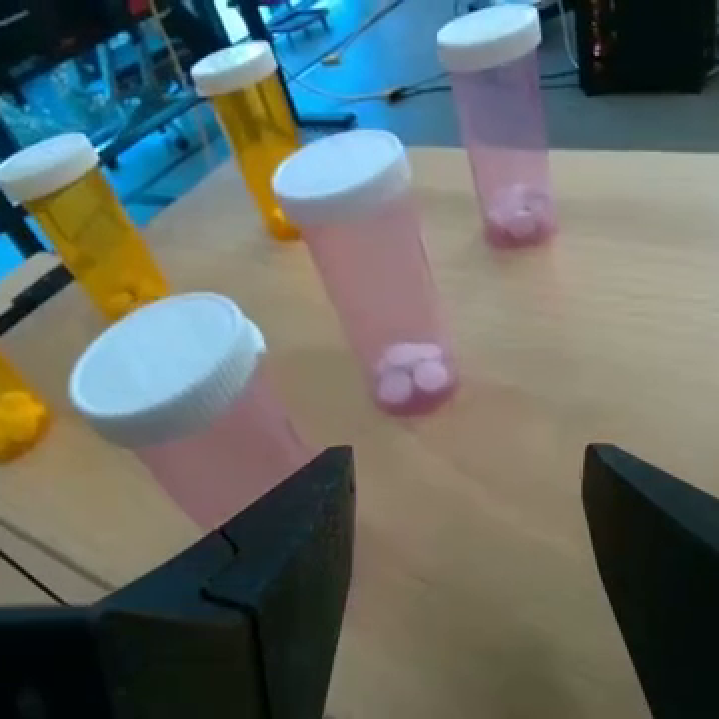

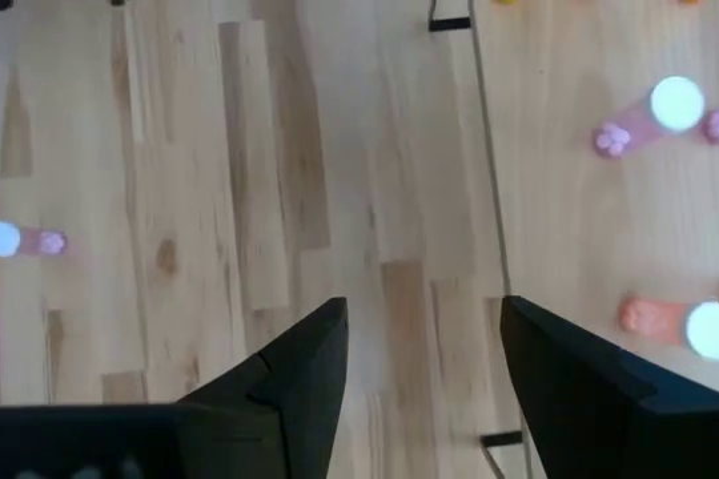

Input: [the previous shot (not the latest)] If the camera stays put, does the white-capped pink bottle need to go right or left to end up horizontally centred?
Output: Left
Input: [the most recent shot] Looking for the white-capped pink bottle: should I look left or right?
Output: Left
